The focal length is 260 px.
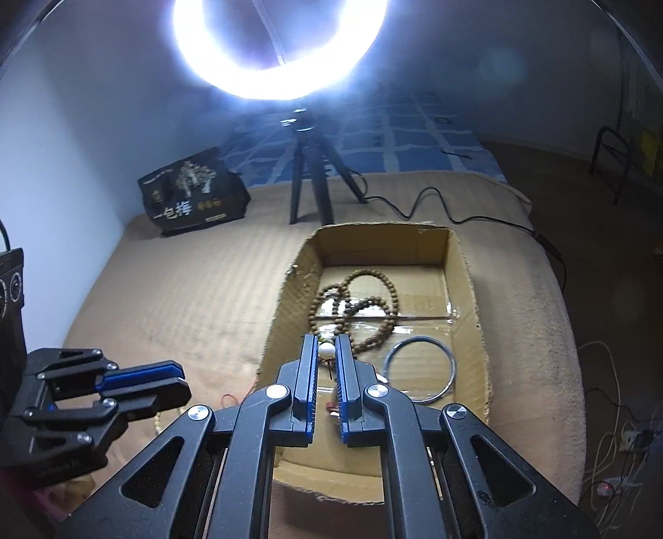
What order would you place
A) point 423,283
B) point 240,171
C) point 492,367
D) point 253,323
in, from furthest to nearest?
1. point 240,171
2. point 253,323
3. point 423,283
4. point 492,367

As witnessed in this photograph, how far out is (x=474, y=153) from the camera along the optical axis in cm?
49.7

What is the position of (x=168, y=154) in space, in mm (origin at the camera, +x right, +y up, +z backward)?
(-574, 441, -723)

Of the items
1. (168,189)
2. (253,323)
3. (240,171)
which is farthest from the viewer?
(240,171)

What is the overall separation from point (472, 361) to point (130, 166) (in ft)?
3.076

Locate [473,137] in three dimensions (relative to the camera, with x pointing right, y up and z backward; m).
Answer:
(0.427, 0.400, -0.567)

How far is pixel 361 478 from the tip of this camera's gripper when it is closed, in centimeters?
14.1

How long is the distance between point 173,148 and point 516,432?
1129mm

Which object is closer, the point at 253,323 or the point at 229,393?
the point at 229,393

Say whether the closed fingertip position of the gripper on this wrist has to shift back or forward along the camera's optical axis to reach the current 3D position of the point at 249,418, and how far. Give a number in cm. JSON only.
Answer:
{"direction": "back", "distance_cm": 6.5}

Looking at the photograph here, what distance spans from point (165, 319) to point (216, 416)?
35.1 centimetres

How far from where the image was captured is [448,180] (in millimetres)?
413

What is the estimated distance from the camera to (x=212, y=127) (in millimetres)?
912

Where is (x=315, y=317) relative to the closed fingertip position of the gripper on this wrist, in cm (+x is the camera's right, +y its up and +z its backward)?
(-1.3, -1.1, -15.3)

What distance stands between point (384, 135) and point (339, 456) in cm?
74.5

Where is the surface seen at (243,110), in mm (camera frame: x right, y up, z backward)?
(-364, 720, -902)

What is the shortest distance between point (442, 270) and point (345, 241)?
0.405ft

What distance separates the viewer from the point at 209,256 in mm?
417

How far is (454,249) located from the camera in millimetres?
246

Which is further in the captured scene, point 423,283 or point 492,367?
point 423,283

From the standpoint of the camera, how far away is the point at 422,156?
515 mm

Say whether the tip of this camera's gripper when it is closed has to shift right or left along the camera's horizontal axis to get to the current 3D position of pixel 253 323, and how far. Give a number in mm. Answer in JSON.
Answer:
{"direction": "left", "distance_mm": 92}

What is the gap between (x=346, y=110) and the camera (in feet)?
2.862

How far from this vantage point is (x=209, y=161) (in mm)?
397

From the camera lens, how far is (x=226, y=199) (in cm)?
43.9

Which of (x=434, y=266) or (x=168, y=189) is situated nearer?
(x=434, y=266)

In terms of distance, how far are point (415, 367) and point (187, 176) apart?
489mm
